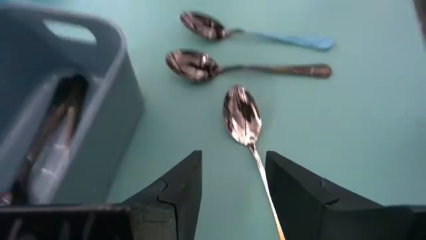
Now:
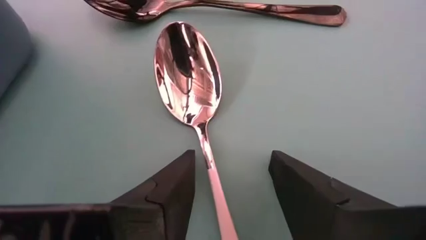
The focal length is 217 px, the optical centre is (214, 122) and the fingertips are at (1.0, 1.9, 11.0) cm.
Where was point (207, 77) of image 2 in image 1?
[255, 118]
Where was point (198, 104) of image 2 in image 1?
[250, 133]
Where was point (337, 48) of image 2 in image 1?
[328, 91]
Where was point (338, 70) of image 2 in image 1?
[329, 105]
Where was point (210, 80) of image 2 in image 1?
[257, 120]
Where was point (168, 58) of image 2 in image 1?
[232, 107]
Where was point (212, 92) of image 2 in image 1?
[257, 125]
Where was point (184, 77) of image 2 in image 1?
[242, 120]
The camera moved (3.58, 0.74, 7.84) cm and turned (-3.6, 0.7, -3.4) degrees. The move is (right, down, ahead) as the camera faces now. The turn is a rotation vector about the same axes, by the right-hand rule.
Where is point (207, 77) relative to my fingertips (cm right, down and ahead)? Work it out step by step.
Same point in image 1: (255, 118)
Lens distortion: small
With the camera's turn undone = (255, 118) rotated by (3.6, -0.7, 3.4) degrees = (253, 107)
Disparity in x = 253 - 207 = 46 px
Pixels from centre = 253 - 214 = 39 px
Depth = (focal length · move right - pixels from centre · move ahead) / disparity = (217 · 3.58 - 39 · 7.84) / 46 = (776.86 - 305.76) / 46 = 471.1 / 46 = 10.2 cm
Right of the camera = (x - centre x) · depth / focal length = (207 - 214) · 10.2 / 217 = -0.3 cm
Down from the camera = (y - centre y) · depth / focal length = (77 - 122) · 10.2 / 217 = -2.1 cm
Offset = (right, down, depth) - fingertips = (-0.3, -2.1, 10.2) - (1.0, 1.9, 11.0) = (-1.3, -4.0, -0.8) cm
Between the fingers? no
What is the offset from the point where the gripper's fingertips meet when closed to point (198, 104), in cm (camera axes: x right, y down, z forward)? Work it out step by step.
Same point in image 1: (250, 133)
Lens distortion: small
With the camera's turn undone = (250, 133) rotated by (3.6, -0.7, 3.4) degrees = (247, 121)
Disparity in x = 247 - 198 = 49 px
Pixels from centre = 247 - 214 = 33 px
Depth = (focal length · move right - pixels from centre · move ahead) / disparity = (217 · 3.58 - 33 · 7.84) / 49 = (776.86 - 258.72) / 49 = 518.14 / 49 = 10.6 cm
Right of the camera = (x - centre x) · depth / focal length = (198 - 214) · 10.6 / 217 = -0.8 cm
Down from the camera = (y - centre y) · depth / focal length = (104 - 122) · 10.6 / 217 = -0.9 cm
Offset = (right, down, depth) - fingertips = (-0.8, -0.9, 10.6) - (1.0, 1.9, 11.0) = (-1.8, -2.8, -0.4) cm
Between the fingers? no
